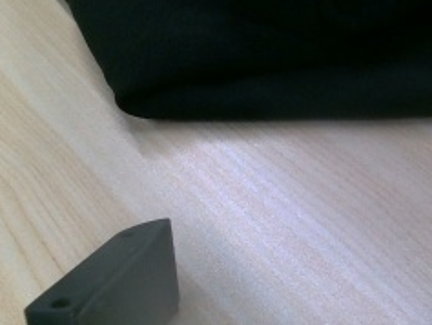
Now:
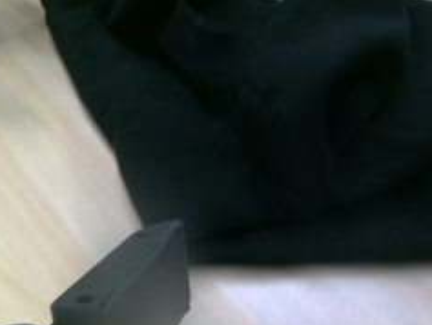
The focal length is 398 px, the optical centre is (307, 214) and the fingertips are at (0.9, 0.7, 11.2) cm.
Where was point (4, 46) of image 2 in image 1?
out of view
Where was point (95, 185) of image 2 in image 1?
[47, 42]
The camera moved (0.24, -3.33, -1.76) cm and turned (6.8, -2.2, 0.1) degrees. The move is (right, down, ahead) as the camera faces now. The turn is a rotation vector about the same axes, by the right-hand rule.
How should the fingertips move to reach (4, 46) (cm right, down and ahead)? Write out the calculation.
In image 1: out of view, so can't triangulate
Depth by eye: about 24.1 cm
Right of the camera: about -18.6 cm
Down from the camera: about -10.3 cm
From the fingertips = (right, down, depth) - fingertips = (-18.6, -10.3, 24.1) - (0.9, 0.7, 11.2) = (-19.5, -11.0, 12.9) cm
Would closing now pinch that exact spot? no
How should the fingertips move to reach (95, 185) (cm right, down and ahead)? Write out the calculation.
In image 1: (47, 42)
Lens distortion: small
Corrected for the turn = (47, 42) rotated by (-6.8, 2.2, -0.1) degrees = (78, 99)
Parallax in y = 99 - 185 = -86 px
Pixels from centre = 99 - 214 = -115 px
Depth = (focal length * move down - pixels from centre * move ahead) / parallax = (398 * (-3.33) - (-115) * (-1.76)) / (-86) = (-1325.34 - 202.4) / (-86) = -1527.74 / (-86) = 17.8 cm
Right of the camera = (x - centre x) * depth / focal length = (95 - 307) * 17.8 / 398 = -9.5 cm
Down from the camera = (y - centre y) * depth / focal length = (185 - 214) * 17.8 / 398 = -1.3 cm
From the fingertips = (right, down, depth) - fingertips = (-9.5, -1.3, 17.8) - (0.9, 0.7, 11.2) = (-10.4, -2.0, 6.6) cm
Would closing now pinch that exact spot? no
